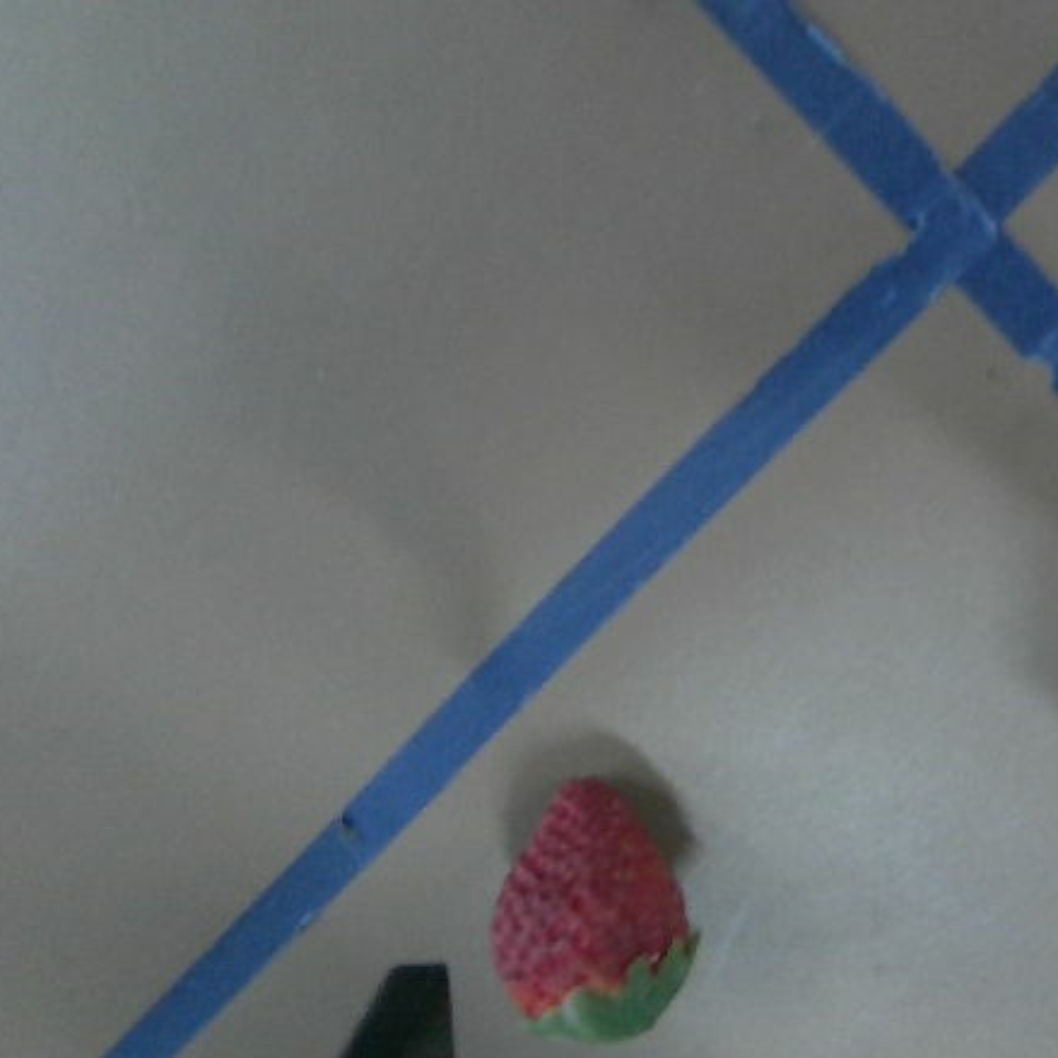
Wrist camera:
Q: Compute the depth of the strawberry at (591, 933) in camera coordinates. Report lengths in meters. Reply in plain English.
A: The strawberry at (591, 933) sits 0.166 m from the camera.
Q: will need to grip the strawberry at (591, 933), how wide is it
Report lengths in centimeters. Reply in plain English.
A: To grasp the strawberry at (591, 933), the gripper must open about 3.1 cm.
